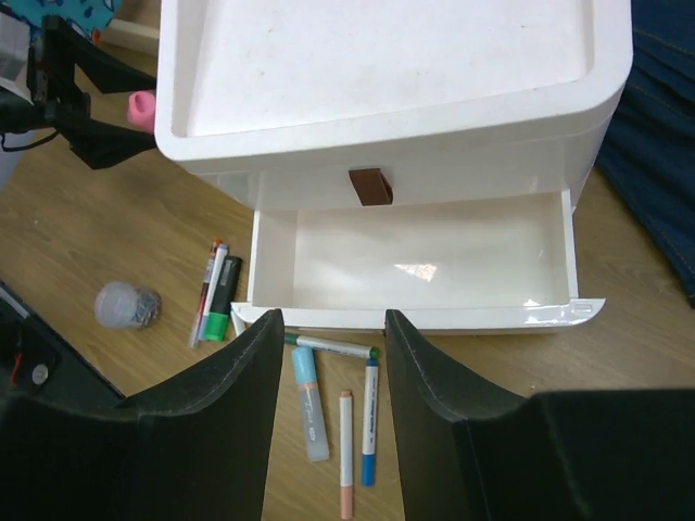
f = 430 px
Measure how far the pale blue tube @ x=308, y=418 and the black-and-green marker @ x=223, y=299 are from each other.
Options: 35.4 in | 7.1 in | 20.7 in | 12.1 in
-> 7.1 in
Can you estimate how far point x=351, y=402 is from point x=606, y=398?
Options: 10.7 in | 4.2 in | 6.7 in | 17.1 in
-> 17.1 in
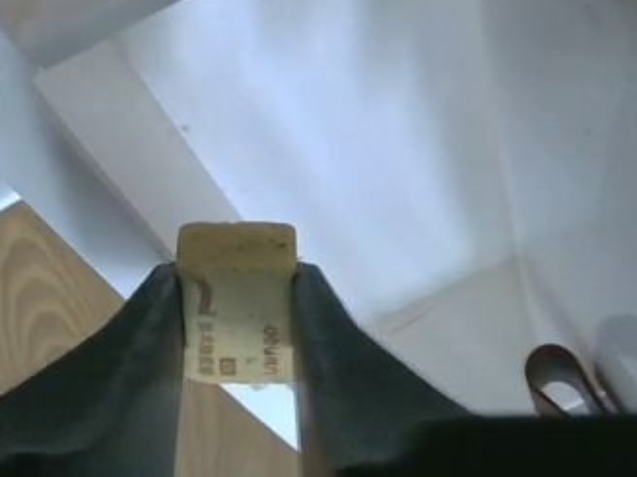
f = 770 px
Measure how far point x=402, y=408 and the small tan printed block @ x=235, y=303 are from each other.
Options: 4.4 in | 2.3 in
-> 2.3 in
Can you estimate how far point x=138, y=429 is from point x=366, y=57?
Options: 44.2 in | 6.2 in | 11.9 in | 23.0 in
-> 6.2 in
